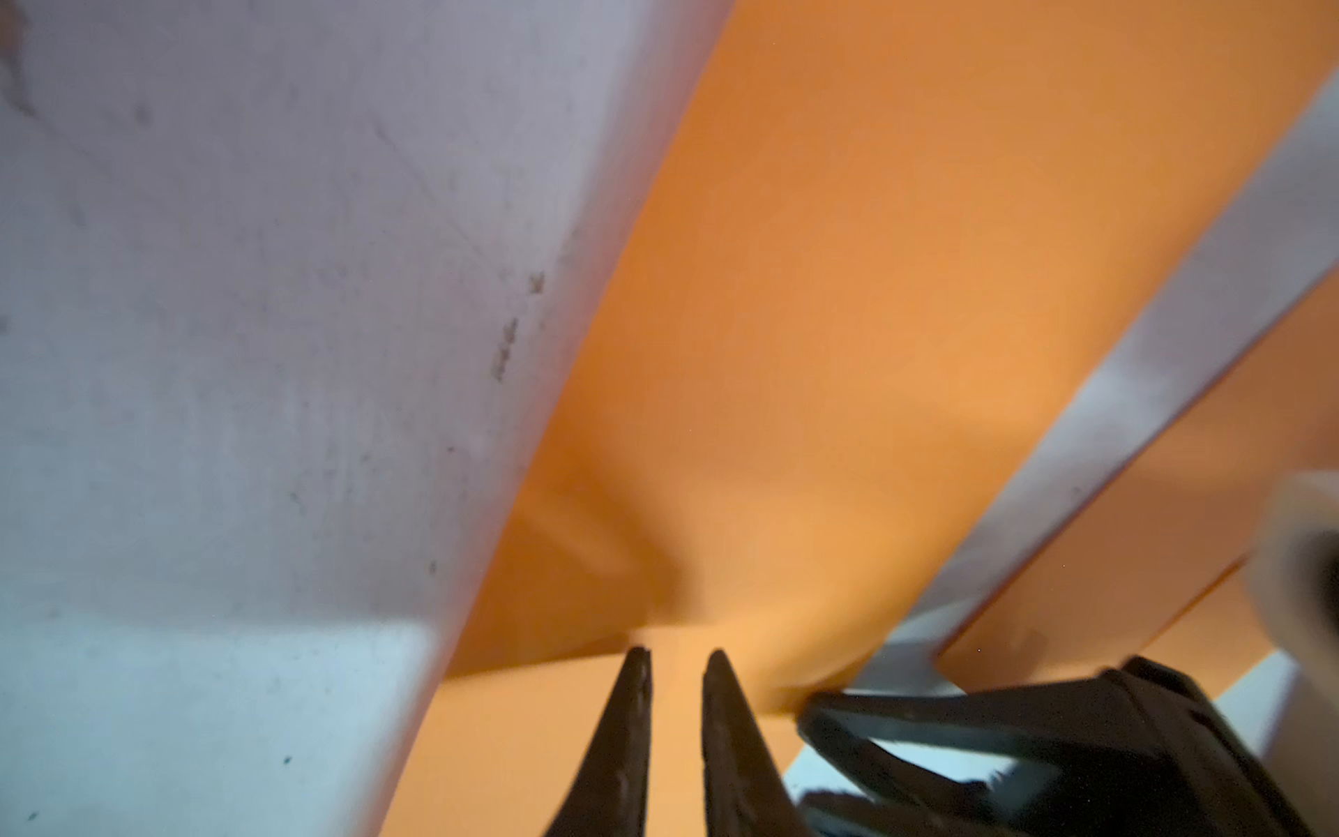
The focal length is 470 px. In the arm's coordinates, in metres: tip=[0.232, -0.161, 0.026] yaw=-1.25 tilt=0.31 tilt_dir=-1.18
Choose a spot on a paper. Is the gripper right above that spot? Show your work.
Paper: at (833, 325)
Spot straight below the gripper: (651, 614)
Gap right in the picture ~ 0.033 m
Gap up in the picture ~ 0.064 m
Picture right, in the arm's axes = (cos(yaw), sin(yaw)) = (cos(-1.25), sin(-1.25)) = (0.315, -0.949)
Picture up, in the arm's axes = (-sin(yaw), cos(yaw)) = (0.949, 0.315)
Move = gap right * picture right + gap up * picture up = 0.033 * (0.315, -0.949) + 0.064 * (0.949, 0.315) = (0.071, -0.011) m
Goal = tip + move = (0.232, -0.161) + (0.071, -0.011) = (0.303, -0.172) m
Distance to move = sqrt(0.071**2 + (-0.011)**2) = 0.072 m
Lined up (within 0.02 m)? 0.072 >= 0.02, so no
